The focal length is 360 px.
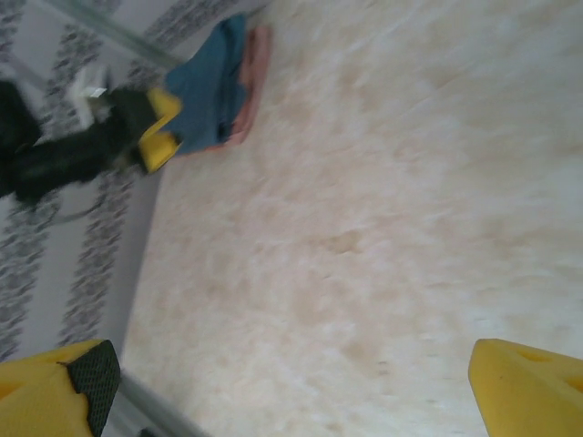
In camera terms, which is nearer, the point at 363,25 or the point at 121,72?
the point at 363,25

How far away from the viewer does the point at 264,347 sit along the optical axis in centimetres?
45.1

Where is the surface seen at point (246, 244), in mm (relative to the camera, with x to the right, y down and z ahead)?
(-66, 32, 523)

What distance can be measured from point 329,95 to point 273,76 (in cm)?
14.4

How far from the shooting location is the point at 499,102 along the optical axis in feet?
1.047

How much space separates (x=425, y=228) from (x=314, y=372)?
195 mm

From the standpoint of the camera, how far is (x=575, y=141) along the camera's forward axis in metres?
0.273

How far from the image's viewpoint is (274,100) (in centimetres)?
55.8

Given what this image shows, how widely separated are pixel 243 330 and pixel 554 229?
1.211ft

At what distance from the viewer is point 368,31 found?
452 millimetres

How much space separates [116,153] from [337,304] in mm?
298

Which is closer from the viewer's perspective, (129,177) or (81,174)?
(81,174)

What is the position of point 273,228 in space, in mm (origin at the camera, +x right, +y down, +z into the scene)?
(-24, 8, 490)

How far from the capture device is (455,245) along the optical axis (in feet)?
1.042

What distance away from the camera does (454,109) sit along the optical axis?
0.348 m

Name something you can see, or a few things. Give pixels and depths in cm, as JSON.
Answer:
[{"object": "blue t-shirt", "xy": [208, 86], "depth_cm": 60.9}, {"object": "pink t-shirt", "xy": [256, 64], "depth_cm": 58.4}]

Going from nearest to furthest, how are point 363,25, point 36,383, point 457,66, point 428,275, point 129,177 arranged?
point 36,383
point 428,275
point 457,66
point 363,25
point 129,177

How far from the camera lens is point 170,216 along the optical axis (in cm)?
70.9
